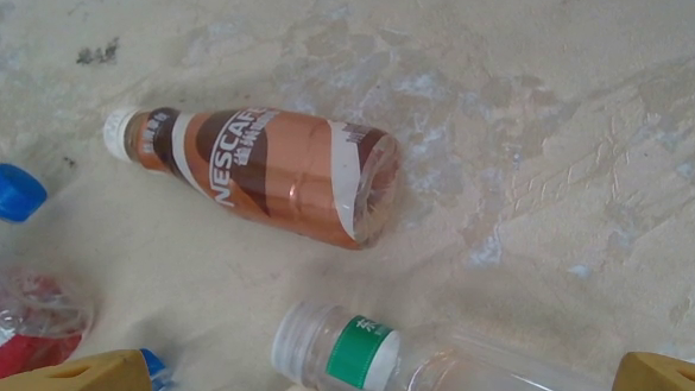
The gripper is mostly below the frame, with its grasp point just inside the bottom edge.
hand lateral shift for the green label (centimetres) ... 1 to the left
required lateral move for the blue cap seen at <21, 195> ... left
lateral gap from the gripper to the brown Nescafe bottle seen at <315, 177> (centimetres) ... 3 to the left
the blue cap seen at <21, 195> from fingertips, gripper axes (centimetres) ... 20 to the left, then 4 down, then 16 forward
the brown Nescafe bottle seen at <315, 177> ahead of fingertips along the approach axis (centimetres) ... 11
